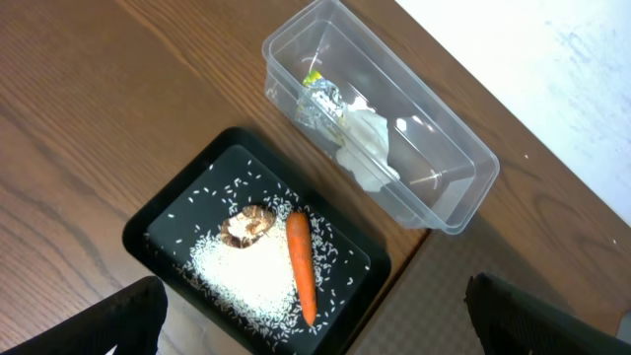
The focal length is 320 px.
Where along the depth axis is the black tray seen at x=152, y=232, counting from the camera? It's 36.9 cm away.
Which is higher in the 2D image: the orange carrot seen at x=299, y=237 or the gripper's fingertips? In the 2D image, the orange carrot seen at x=299, y=237 appears higher than the gripper's fingertips.
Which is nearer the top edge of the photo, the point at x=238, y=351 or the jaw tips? The jaw tips are closer to the top edge than the point at x=238, y=351.
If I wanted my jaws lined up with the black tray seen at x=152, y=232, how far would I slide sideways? 19.2 cm to the left, approximately.
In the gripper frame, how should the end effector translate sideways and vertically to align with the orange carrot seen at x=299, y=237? Move 2.3 cm to the left and 16.3 cm down.
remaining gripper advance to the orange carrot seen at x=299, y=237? Estimated 24.6 cm.
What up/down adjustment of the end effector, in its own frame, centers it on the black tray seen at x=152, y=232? The gripper's vertical error to the black tray seen at x=152, y=232, expressed in its own frame, is 14.7 cm down.
